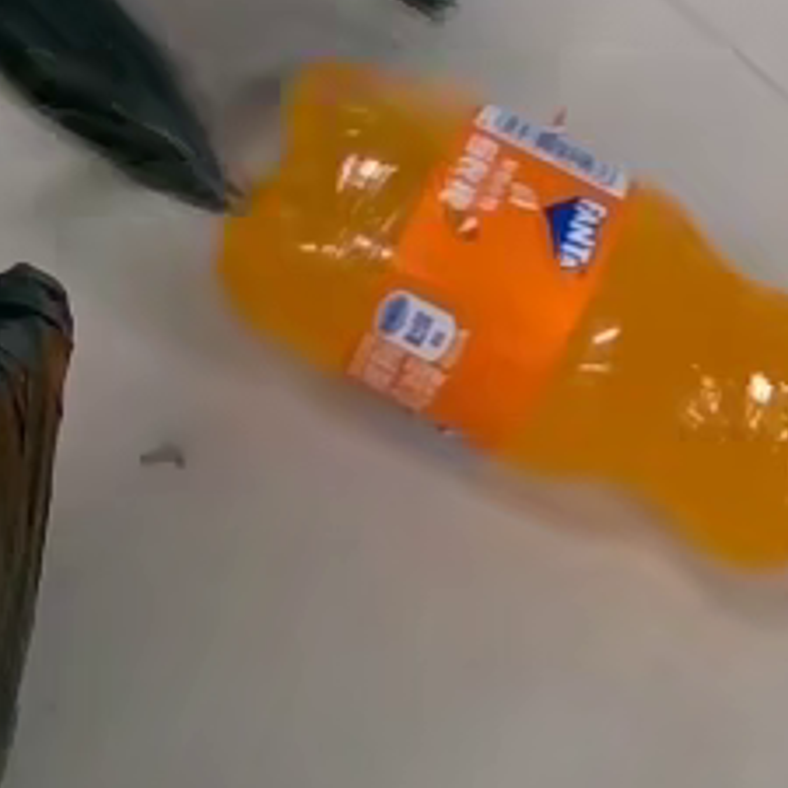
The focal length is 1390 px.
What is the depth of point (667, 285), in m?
0.24
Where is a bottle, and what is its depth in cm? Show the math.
Pixel: (432, 243)
Edges: (512, 463), (651, 192)
Size in pixels = √((651 − 512)² + (463 − 192)²) = 305 px
Actual size ≈ 5.5 cm
Depth = focal length × actual size / size in pixels = 1390 × 5.5 / 305 = 25.1 cm
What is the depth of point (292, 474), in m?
0.24
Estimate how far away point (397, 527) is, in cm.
24.1
